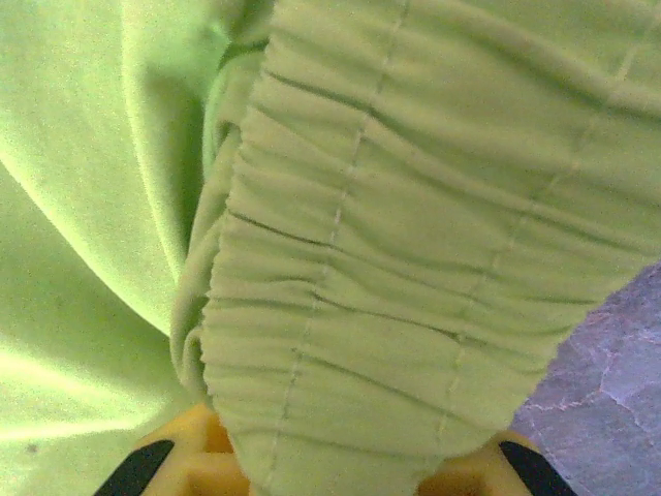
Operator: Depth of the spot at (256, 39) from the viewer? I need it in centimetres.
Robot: around 7.4 centimetres
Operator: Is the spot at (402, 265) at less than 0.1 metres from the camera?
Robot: yep
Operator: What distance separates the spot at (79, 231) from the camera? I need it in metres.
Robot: around 0.090 metres
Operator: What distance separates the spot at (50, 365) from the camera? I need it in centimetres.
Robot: around 9.4 centimetres
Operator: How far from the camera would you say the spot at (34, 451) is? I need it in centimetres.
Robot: around 10.2 centimetres
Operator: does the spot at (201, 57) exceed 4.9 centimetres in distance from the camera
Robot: yep
